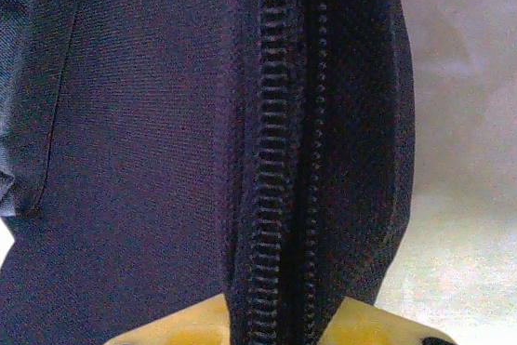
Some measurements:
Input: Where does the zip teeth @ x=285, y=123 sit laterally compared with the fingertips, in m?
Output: Close to 0.001 meters to the right.
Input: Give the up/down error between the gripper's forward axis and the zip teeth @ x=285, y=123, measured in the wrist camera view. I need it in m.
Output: Move 0.052 meters up.
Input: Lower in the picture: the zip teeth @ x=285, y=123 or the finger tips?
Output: In the picture, the finger tips appear lower than the zip teeth @ x=285, y=123.
